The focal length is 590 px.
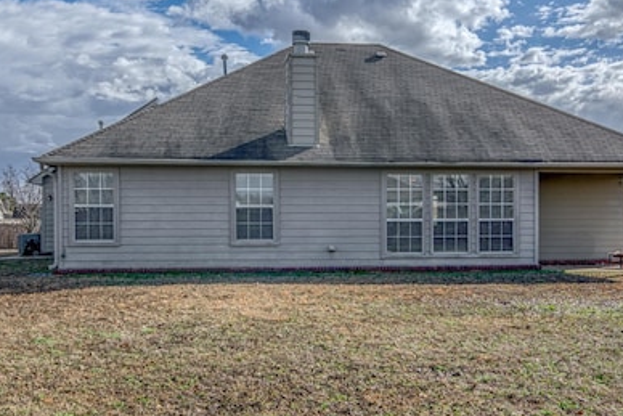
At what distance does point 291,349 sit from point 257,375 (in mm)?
1027

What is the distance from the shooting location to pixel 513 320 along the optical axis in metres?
8.20

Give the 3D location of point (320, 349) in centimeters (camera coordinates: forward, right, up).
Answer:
(643, 9, -155)

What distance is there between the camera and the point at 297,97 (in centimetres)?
1424

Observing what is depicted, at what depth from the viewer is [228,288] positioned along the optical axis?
36.8 ft

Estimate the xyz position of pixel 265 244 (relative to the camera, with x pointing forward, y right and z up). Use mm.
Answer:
(13987, -1095, -884)

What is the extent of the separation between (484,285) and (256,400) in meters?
8.21

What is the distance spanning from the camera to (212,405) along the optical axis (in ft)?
15.1

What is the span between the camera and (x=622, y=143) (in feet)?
49.2

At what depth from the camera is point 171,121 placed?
47.7ft

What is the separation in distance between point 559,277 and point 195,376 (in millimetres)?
10533

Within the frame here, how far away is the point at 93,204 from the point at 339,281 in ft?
19.9

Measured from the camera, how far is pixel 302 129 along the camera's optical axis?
14139mm

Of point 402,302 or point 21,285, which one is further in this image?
point 21,285

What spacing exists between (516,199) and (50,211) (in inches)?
595

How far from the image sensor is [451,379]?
17.5 feet

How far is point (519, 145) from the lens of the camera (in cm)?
1474

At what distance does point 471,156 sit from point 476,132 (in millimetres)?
1163

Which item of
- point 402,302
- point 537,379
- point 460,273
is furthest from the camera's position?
point 460,273

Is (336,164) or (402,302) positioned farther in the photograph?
(336,164)

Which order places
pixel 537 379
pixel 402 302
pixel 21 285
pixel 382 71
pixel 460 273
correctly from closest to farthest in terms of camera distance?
pixel 537 379 → pixel 402 302 → pixel 21 285 → pixel 460 273 → pixel 382 71

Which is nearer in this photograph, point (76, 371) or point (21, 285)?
point (76, 371)

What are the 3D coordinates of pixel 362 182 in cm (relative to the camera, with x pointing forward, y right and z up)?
(1419, 121, 61)
